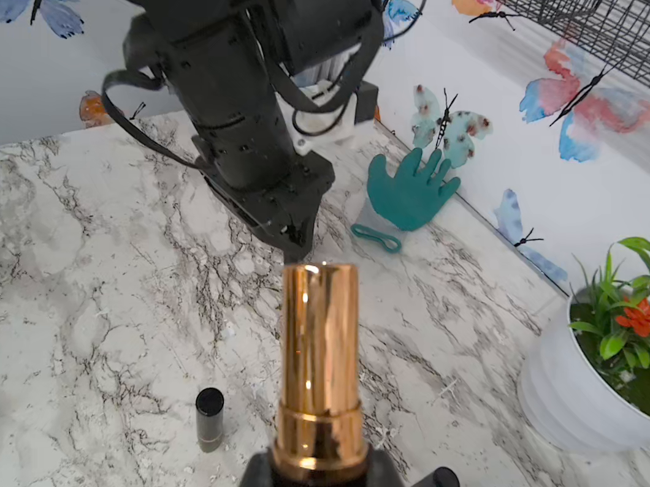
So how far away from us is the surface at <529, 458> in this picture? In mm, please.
Around 399 mm.
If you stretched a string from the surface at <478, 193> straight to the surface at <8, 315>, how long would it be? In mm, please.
Approximately 613 mm.
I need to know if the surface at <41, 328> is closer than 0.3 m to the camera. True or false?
False
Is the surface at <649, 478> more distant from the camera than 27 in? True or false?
False
